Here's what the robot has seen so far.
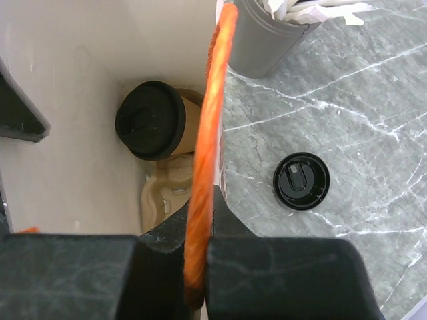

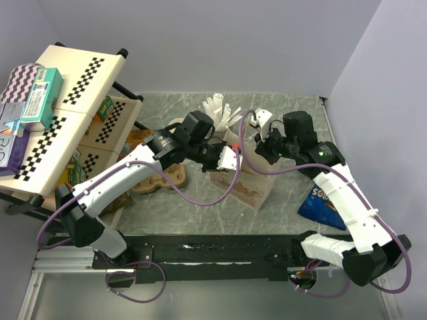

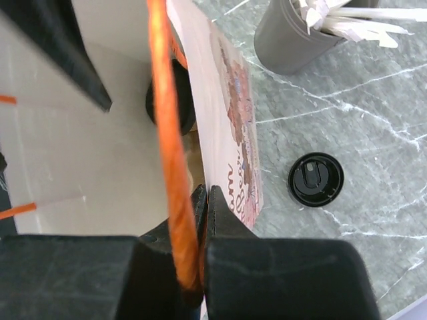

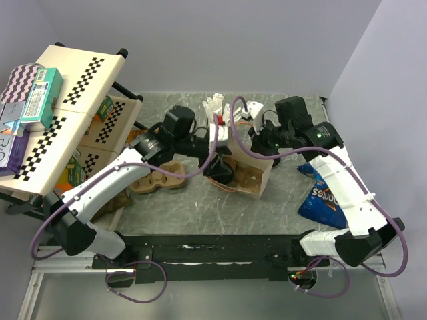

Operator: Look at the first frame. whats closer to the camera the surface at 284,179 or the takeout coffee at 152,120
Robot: Weighing the surface at 284,179 against the takeout coffee at 152,120 for camera distance, the nearer is the takeout coffee at 152,120.
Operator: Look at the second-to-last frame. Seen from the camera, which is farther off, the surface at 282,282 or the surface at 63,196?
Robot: Comparing the surface at 63,196 and the surface at 282,282, the more distant object is the surface at 63,196.
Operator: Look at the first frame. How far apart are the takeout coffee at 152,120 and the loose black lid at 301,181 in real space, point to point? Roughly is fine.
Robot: The distance of the takeout coffee at 152,120 from the loose black lid at 301,181 is about 26 cm.
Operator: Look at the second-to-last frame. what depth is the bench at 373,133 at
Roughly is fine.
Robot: The bench at 373,133 is at a depth of 44 cm.
